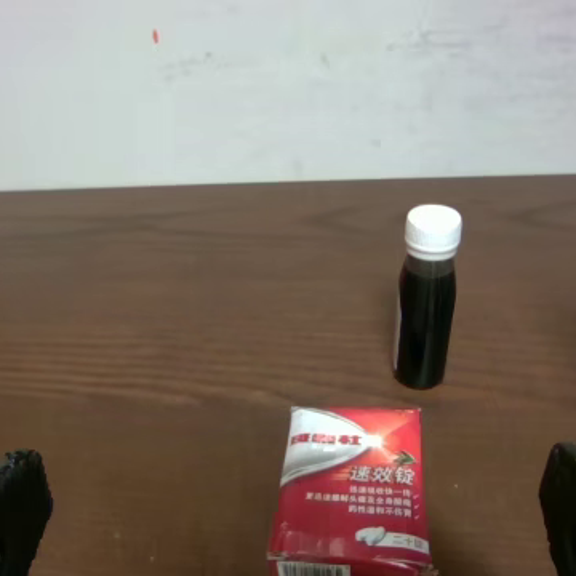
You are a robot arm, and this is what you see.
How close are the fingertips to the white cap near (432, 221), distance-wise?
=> 8.2 in
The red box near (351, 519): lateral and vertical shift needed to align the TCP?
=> right 1.1 in, down 3.7 in
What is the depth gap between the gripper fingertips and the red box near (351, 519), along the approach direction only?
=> 2.7 in
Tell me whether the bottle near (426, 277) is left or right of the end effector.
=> right
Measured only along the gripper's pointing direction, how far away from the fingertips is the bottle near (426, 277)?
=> 7.5 in
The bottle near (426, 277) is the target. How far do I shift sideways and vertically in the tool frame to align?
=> right 3.2 in, down 1.9 in
